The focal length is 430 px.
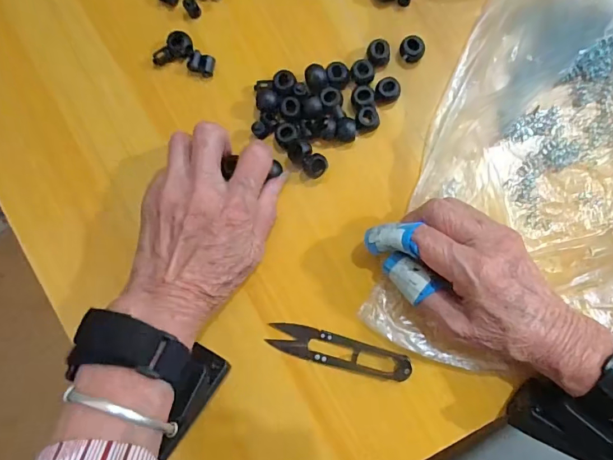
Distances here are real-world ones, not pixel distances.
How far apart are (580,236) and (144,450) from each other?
0.300m

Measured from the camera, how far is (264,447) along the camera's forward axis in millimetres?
310

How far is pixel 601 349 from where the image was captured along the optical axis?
239mm

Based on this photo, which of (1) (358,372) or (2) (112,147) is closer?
(1) (358,372)

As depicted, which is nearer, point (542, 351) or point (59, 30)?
point (542, 351)

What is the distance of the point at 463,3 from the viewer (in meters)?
0.318

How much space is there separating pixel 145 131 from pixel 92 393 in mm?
194

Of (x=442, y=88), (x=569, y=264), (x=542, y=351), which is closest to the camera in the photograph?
(x=542, y=351)

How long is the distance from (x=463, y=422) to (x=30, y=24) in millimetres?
436

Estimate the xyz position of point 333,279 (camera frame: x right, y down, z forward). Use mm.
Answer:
(20, 37, 313)

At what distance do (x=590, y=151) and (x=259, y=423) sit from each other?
0.308m

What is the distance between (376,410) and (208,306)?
13.9cm

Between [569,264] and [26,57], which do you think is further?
[26,57]

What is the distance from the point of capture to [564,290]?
11.24 inches

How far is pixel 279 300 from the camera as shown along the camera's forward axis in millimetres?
314

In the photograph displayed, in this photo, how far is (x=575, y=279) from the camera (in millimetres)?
283

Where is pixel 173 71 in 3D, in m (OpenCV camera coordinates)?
(-0.097, -0.117, 0.346)

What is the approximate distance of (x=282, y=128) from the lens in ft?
1.043

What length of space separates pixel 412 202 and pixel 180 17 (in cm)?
22.3

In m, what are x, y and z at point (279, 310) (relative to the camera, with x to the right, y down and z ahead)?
(-0.018, 0.059, 0.313)

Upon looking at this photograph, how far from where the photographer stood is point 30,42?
14.19 inches

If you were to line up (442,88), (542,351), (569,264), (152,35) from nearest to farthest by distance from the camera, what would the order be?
(542,351)
(569,264)
(442,88)
(152,35)

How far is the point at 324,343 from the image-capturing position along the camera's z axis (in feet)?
1.004
